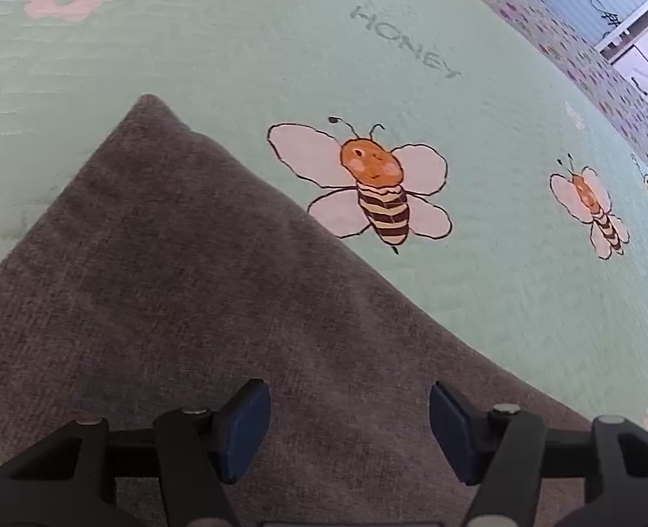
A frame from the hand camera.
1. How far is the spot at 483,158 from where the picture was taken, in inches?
15.2
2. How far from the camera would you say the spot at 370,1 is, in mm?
442
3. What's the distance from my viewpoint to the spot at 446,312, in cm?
26.8
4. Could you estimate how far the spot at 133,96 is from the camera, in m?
0.226
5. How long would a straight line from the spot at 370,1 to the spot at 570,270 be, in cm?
32.9
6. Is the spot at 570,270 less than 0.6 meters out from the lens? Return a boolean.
True
